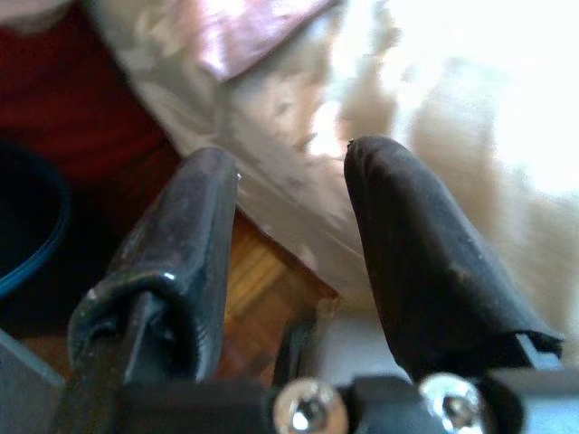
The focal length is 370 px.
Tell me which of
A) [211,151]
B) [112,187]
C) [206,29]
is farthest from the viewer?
[112,187]

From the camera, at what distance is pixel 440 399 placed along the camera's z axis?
0.052 metres

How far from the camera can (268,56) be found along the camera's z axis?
195mm

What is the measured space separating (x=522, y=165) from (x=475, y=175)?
1.9cm

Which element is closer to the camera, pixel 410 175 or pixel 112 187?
pixel 410 175

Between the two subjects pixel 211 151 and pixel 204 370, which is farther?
pixel 211 151

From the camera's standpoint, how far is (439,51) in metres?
0.177

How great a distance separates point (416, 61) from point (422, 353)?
6.19 inches

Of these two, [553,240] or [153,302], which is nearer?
[153,302]

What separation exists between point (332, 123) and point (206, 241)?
0.488 feet

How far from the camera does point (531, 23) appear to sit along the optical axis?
16.9 centimetres

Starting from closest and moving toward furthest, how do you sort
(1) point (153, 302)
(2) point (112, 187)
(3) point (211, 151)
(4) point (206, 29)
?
(1) point (153, 302), (3) point (211, 151), (4) point (206, 29), (2) point (112, 187)

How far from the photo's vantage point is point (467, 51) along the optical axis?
0.174m

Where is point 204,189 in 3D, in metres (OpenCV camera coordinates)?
(-0.016, -0.004, 0.069)

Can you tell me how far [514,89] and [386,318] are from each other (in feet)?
0.466

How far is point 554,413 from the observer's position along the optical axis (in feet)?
0.157

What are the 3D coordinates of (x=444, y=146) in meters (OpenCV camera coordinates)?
(0.073, -0.030, 0.168)

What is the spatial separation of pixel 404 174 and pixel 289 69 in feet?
0.476

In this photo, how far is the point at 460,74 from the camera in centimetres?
17.1

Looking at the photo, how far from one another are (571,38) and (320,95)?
0.116 meters

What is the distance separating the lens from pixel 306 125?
203mm

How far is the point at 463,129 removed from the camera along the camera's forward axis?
0.165 metres

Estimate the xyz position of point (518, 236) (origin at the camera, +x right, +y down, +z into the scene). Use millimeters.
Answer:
(100, 11, 155)
